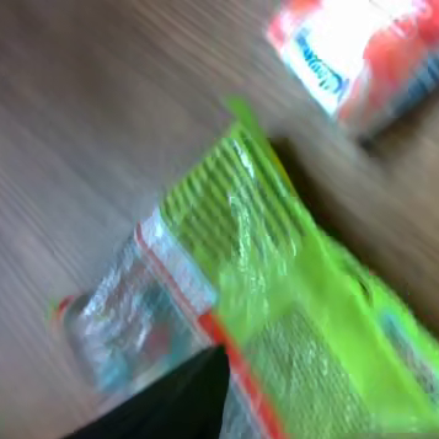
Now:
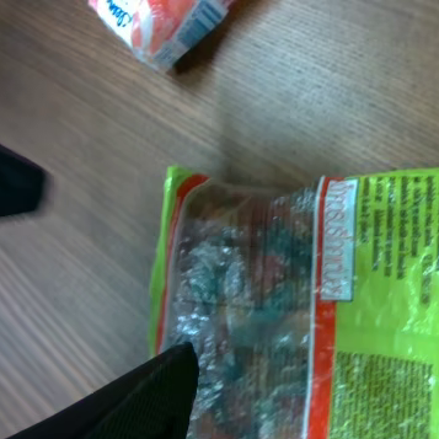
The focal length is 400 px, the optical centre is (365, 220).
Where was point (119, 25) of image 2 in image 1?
[321, 86]
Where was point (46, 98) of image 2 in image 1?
[170, 126]
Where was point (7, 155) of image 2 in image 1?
moved
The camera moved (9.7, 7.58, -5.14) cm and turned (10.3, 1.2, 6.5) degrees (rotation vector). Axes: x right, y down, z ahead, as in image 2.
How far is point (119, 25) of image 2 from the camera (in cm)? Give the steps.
Same point in image 1: (321, 86)
Lens distortion: small
Corrected for the turn = (321, 86) rotated by (-10.3, -1.2, -6.5) degrees = (304, 168)
Shift in x = 304 − 119 = 185 px
Pixels from centre = 304 − 365 = -61 px
Depth = (focal length × move right − pixels from centre × move ahead) ÷ shift = (400 × 9.7 − (-61) × (-5.14)) ÷ 185 = (3880 − 313.54) ÷ 185 = 3566.46 ÷ 185 = 19.3 cm
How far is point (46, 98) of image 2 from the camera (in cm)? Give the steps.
Same point in image 1: (170, 126)
Lens distortion: too large to triangulate
Estimated depth ≈ 24.4 cm
